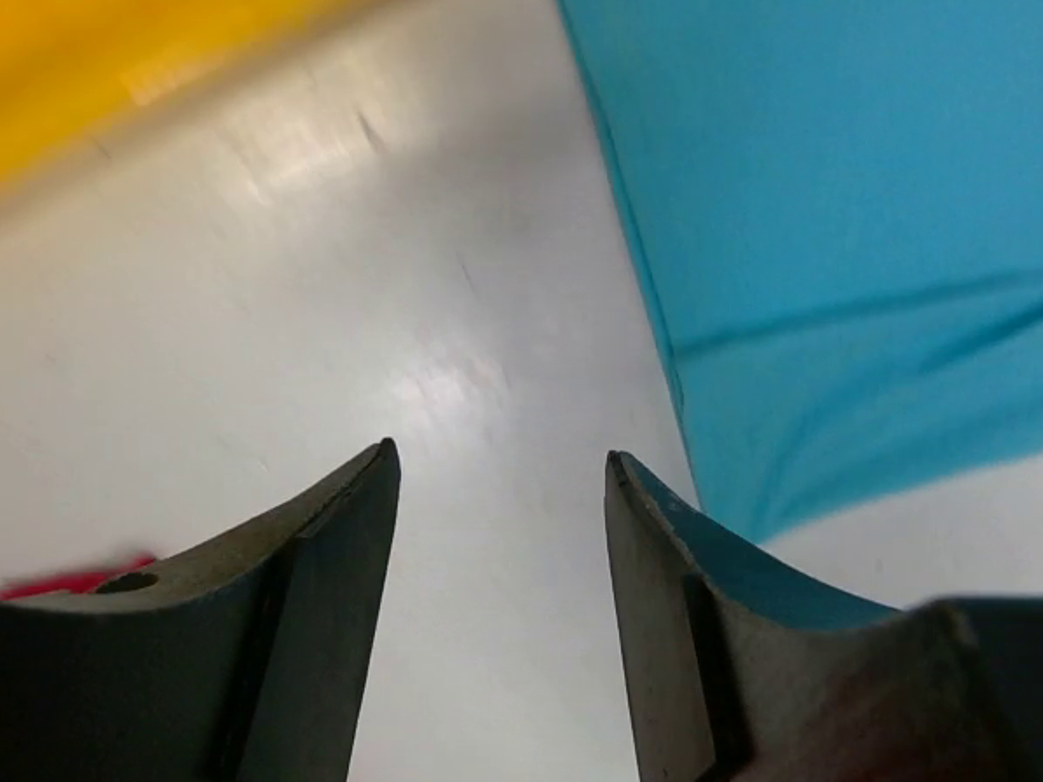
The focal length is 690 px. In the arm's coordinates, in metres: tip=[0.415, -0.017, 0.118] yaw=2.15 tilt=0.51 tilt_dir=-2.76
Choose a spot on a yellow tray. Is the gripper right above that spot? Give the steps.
Yellow tray: at (82, 41)
Going straight down, the gripper lands at: (482, 317)
Offset right in the picture ≈ -0.118 m
Offset up in the picture ≈ 0.090 m
Picture right, in the arm's axes = (cos(yaw), sin(yaw)) = (cos(2.15), sin(2.15)) = (-0.547, 0.837)
Picture up, in the arm's axes = (-sin(yaw), cos(yaw)) = (-0.837, -0.547)
Move = offset right × picture right + offset up × picture up = -0.118 × (-0.547, 0.837) + 0.090 × (-0.837, -0.547) = (-0.011, -0.148) m
Target = tip + move = (0.415, -0.017) + (-0.011, -0.148) = (0.404, -0.165) m
Distance to move = √((-0.011)² + (-0.148)²) = 0.148 m
Lined up (within 0.02 m)? 0.148 ≥ 0.02, so no
